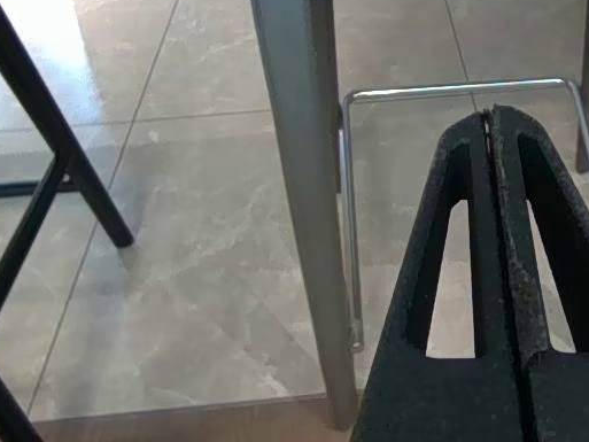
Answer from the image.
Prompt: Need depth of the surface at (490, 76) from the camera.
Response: 134.1 centimeters.

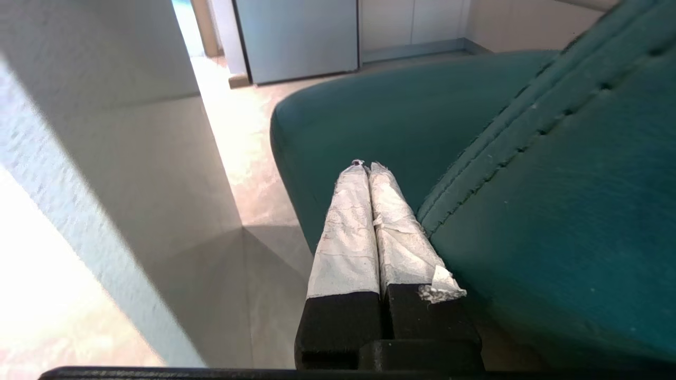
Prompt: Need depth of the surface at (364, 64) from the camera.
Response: 213.3 centimeters.

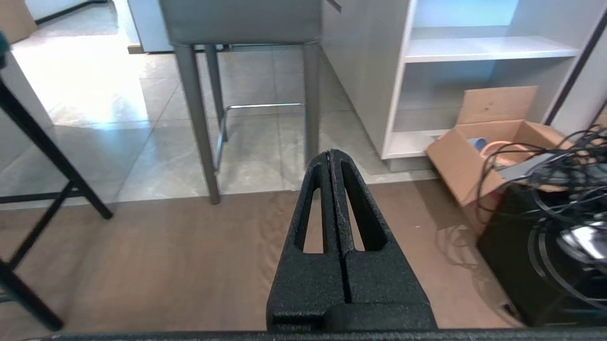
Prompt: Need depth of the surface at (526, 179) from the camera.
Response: 78.9 centimeters.

